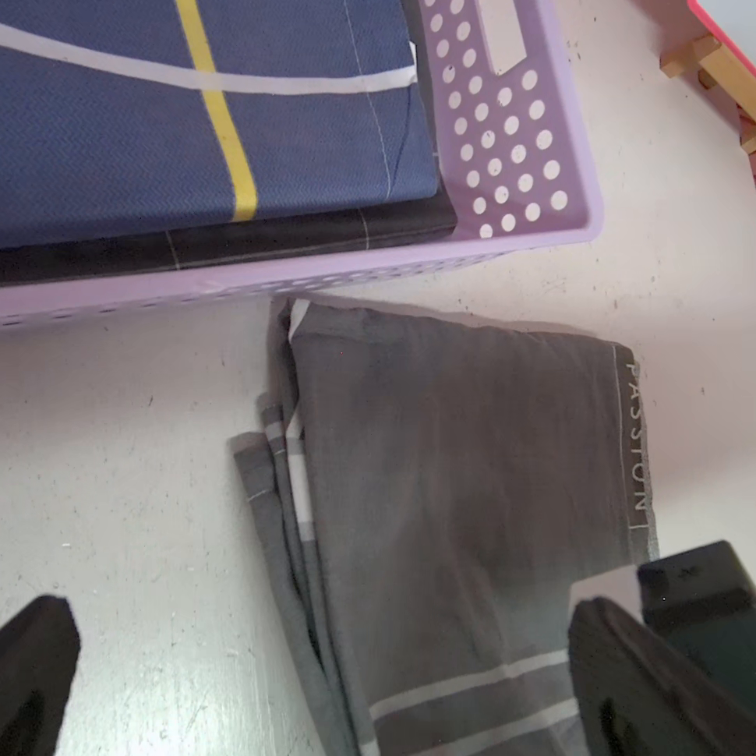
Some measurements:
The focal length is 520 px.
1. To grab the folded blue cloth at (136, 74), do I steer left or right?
Relative to the end effector, the folded blue cloth at (136, 74) falls on the left.
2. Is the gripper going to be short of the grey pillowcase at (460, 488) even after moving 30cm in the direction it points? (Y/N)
N
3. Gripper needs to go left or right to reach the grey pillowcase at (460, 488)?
To grasp the grey pillowcase at (460, 488), the jaws have to slide right.
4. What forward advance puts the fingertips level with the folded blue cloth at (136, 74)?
Counting only the direction the gripper points, the folded blue cloth at (136, 74) is ahead of the jaw tips by 5.5in.
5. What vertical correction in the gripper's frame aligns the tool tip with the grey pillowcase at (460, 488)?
The up/down offset of the grey pillowcase at (460, 488) from the tool axis, in gripper coordinates, is 4.2in down.
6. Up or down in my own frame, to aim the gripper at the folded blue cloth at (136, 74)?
In the gripper's frame, the vertical direction toward the folded blue cloth at (136, 74) is up.
